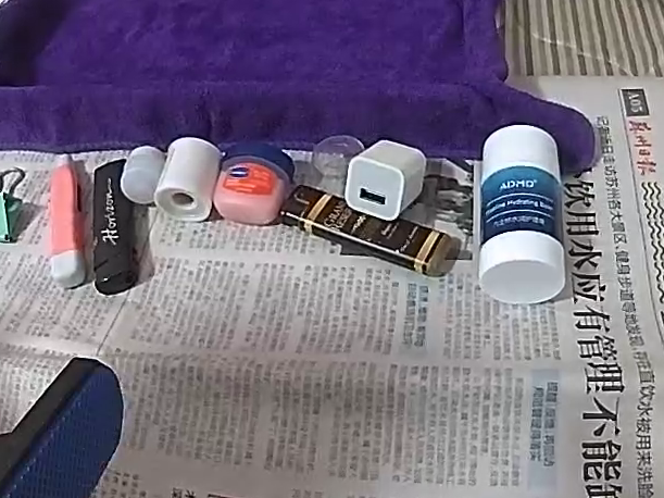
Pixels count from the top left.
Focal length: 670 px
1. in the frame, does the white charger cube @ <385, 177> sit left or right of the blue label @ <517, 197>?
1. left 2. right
1
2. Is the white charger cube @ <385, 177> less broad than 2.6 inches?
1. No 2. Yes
2
